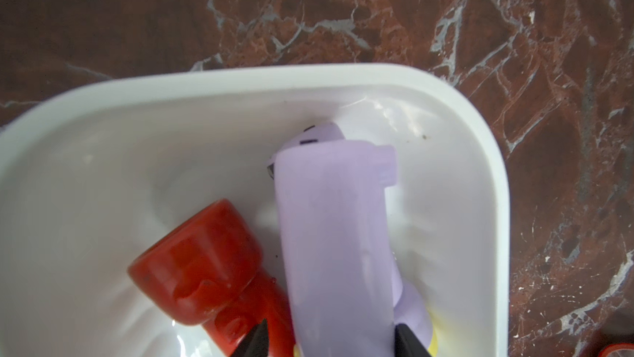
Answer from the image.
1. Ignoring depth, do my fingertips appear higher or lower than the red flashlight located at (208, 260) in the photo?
lower
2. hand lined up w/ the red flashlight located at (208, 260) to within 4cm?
no
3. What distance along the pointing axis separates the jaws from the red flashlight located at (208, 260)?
13mm
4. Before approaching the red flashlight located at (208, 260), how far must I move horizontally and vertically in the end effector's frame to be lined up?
47mm left; 24mm up
